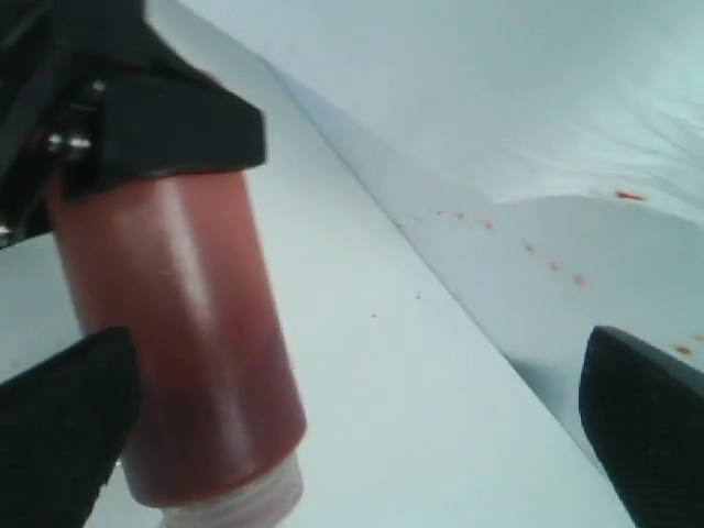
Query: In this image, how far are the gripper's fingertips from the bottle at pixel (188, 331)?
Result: Roughly 4.1 cm
